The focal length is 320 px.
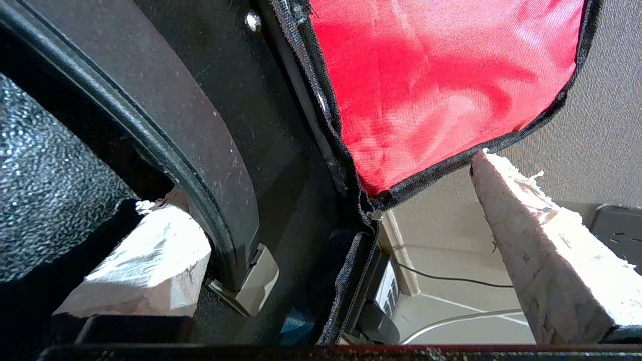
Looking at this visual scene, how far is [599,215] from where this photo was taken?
0.355 metres

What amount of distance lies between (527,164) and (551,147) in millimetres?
34

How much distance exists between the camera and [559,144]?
0.315m

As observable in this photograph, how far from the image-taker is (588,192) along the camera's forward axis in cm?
34.0

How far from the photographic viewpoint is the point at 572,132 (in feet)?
0.983

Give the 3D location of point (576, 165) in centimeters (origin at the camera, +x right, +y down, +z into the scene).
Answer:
(25.6, -1.8, 32.3)

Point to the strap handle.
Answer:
[166,131]

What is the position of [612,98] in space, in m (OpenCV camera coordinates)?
(0.238, -0.070, 0.263)

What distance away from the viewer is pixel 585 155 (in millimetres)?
311

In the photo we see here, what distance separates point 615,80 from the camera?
0.826 feet

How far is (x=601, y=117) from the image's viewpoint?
0.277m

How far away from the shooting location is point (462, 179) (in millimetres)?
420
